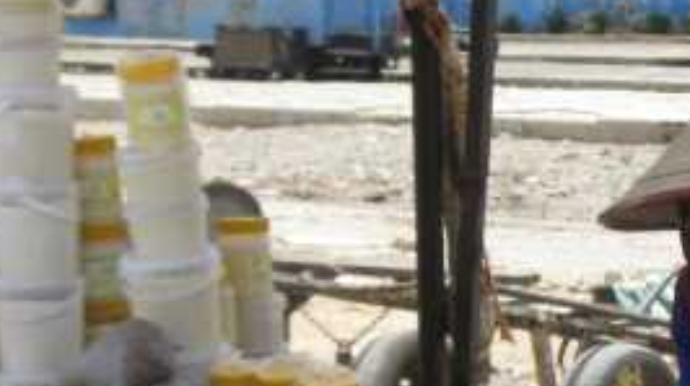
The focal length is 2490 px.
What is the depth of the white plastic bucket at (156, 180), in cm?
427.0
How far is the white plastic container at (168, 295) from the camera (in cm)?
427.0
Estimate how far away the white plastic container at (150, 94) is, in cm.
428.9
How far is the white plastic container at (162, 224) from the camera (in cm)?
426.6
